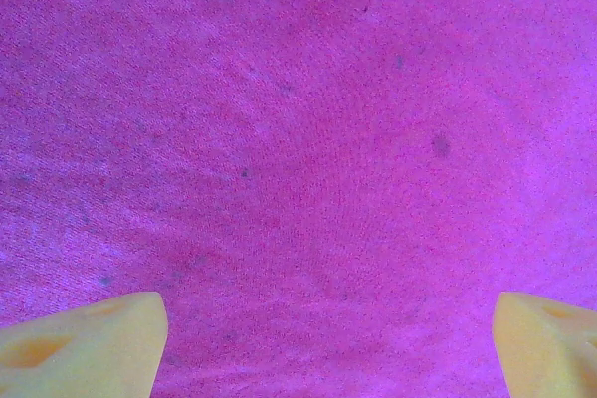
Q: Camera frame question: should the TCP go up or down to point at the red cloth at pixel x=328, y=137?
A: Should be up.
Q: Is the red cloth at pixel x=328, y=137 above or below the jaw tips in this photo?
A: In the photo, the red cloth at pixel x=328, y=137 is above the jaw tips.
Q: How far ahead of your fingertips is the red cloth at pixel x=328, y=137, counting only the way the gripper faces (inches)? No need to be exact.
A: It's 3in.
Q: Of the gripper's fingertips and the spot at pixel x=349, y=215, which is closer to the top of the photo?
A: The spot at pixel x=349, y=215 is nearer the top of the photo than the gripper's fingertips.
